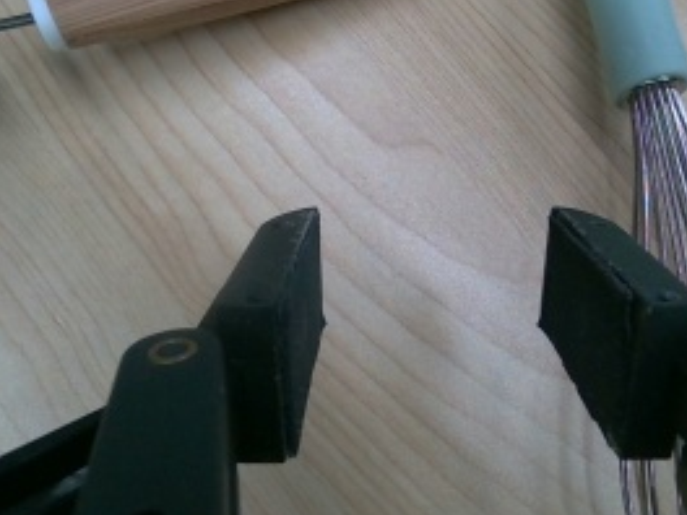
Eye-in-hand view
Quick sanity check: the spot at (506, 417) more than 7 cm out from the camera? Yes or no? yes
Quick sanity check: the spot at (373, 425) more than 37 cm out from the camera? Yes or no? no
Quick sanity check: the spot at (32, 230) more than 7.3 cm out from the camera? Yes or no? yes
